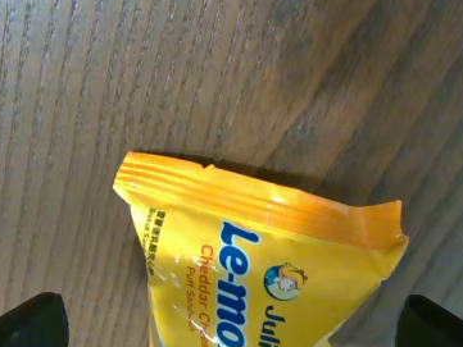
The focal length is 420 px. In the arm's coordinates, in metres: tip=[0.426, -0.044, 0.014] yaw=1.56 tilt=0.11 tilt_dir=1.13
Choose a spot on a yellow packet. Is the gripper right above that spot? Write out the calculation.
Yellow packet: pixel (269, 258)
Going straight down, the gripper lands at: (224, 316)
Error right in the picture ≈ 0.010 m
Error up in the picture ≈ 0.016 m
Picture right, in the arm's axes = (cos(yaw), sin(yaw)) = (cos(1.56), sin(1.56)) = (0.011, 1.000)
Picture up, in the arm's axes = (-sin(yaw), cos(yaw)) = (-1.000, 0.011)
Move = error right × picture right + error up × picture up = 0.010 × (0.011, 1.000) + 0.016 × (-1.000, 0.011) = (-0.016, 0.010) m
New position = tip + move = (0.426, -0.044) + (-0.016, 0.010) = (0.410, -0.034) m
Distance to move = √((-0.016)² + 0.010²) = 0.019 m
Lined up (within 0.02 m)? 0.019 < 0.02, so yes
